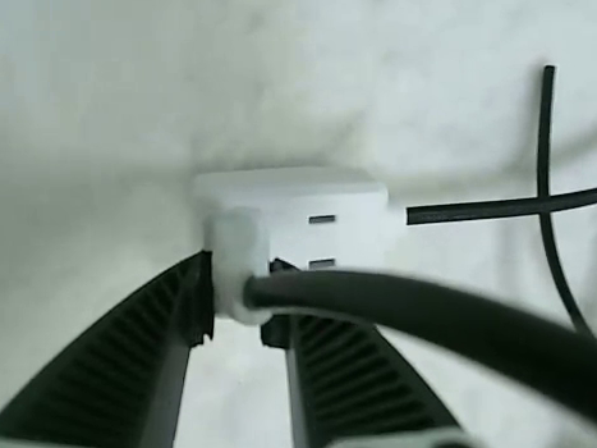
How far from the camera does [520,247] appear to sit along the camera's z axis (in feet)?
0.570

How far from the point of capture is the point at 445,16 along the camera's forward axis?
0.165 meters

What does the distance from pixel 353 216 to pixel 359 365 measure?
0.168 feet

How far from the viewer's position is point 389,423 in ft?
0.283

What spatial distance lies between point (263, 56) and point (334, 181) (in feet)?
0.135

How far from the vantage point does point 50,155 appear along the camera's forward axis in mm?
148

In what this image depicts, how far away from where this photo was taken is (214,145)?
0.156 m

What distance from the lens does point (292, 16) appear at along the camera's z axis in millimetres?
157

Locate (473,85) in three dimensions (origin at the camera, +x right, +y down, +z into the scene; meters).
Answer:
(0.050, -0.040, 0.168)

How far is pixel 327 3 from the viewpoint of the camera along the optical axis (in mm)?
159

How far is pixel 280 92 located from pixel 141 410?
0.319 ft

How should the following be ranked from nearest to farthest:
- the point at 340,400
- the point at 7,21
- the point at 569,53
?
the point at 340,400
the point at 7,21
the point at 569,53

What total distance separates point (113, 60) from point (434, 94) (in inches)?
3.52

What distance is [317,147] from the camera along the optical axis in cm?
16.1

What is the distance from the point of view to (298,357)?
0.101 metres

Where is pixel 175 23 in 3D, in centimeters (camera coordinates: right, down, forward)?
(-3.3, -5.4, 15.2)

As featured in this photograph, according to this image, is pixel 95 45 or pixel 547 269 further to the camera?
pixel 547 269

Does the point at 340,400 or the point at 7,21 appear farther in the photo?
the point at 7,21

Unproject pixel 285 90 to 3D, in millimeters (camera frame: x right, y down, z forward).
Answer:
(-4, -37, 158)

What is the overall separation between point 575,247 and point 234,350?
105mm

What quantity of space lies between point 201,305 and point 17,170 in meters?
0.066

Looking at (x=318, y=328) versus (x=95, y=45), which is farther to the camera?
(x=95, y=45)

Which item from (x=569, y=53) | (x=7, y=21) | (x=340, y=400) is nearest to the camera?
(x=340, y=400)
